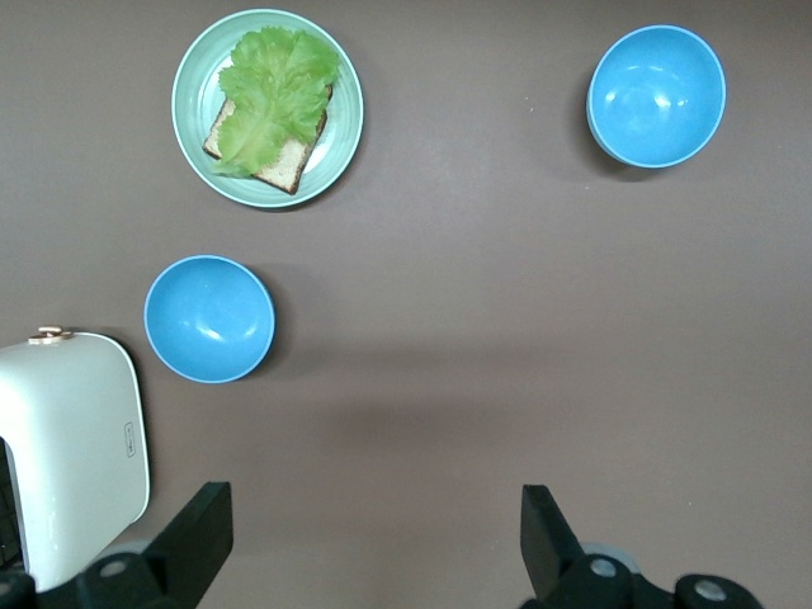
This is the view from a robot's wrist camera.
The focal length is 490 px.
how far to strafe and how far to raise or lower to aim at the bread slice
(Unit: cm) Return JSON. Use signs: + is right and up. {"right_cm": -12.4, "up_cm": 17.4}
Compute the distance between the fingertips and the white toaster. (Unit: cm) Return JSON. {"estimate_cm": 41.9}
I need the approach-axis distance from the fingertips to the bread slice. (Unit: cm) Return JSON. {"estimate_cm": 37.1}
